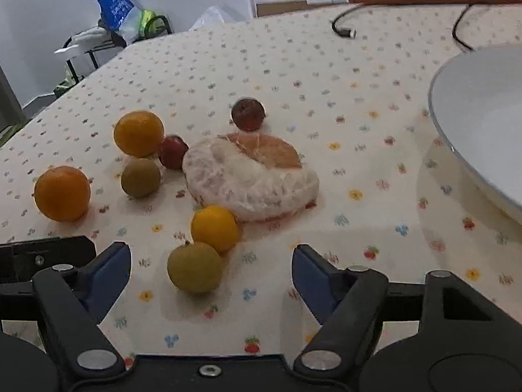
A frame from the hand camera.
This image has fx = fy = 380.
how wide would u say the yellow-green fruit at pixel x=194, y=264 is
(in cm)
Roughly 2.7cm.

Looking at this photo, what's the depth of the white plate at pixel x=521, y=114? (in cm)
Roughly 20.0cm.

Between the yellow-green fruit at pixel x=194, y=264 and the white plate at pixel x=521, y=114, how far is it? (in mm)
Roughly 240mm.

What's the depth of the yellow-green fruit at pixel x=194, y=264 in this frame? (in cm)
Roughly 17.5cm.

